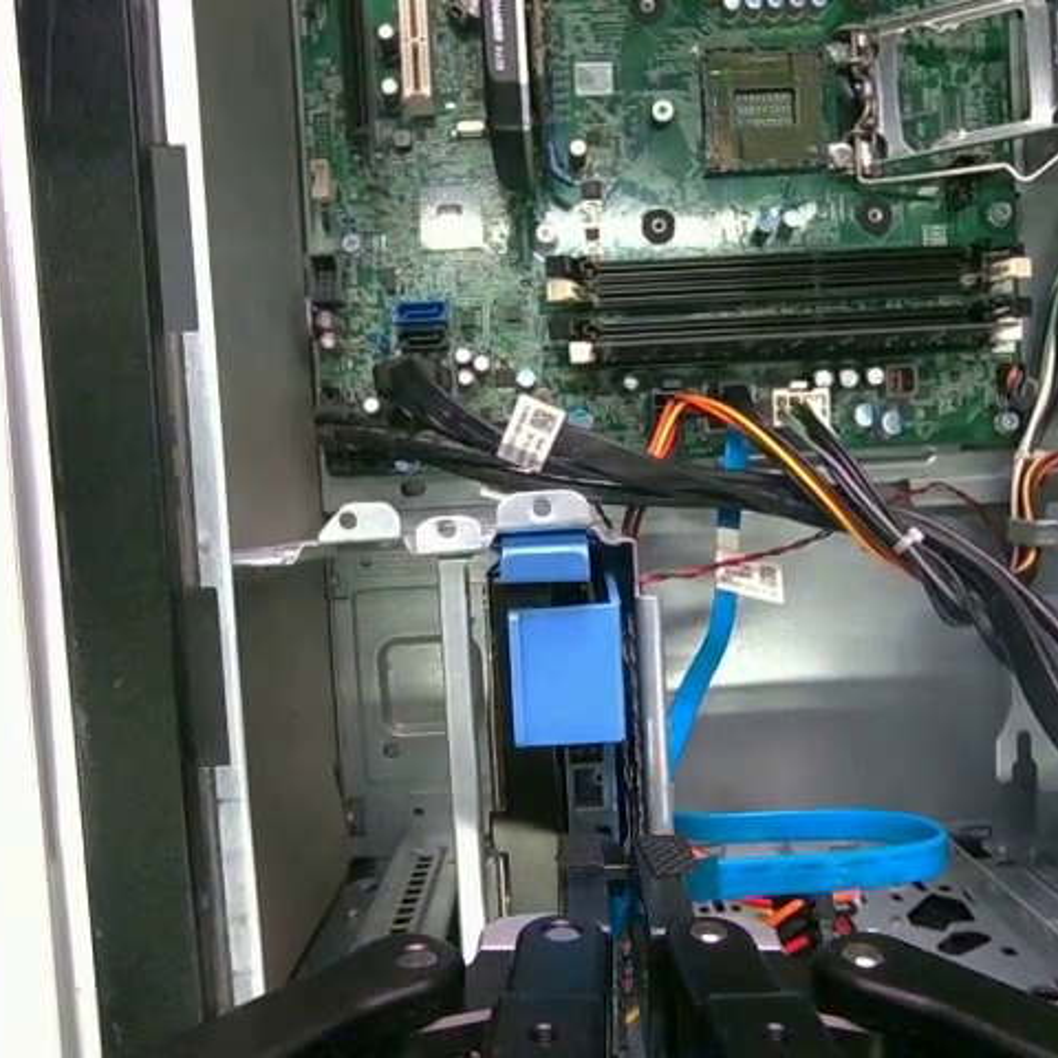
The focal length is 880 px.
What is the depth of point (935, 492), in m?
0.31
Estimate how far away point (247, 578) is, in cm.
16.5
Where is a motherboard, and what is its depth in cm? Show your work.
Pixel: (600, 208)
Opposite edges: (307, 224), (1017, 224)
Apparent size = 1017 - 307 = 710 px
Real size: about 24.6 cm
Distance from the camera = focal length * real size / apparent size = 880 * 24.6 / 710 = 30.5 cm
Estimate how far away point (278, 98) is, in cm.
27.7
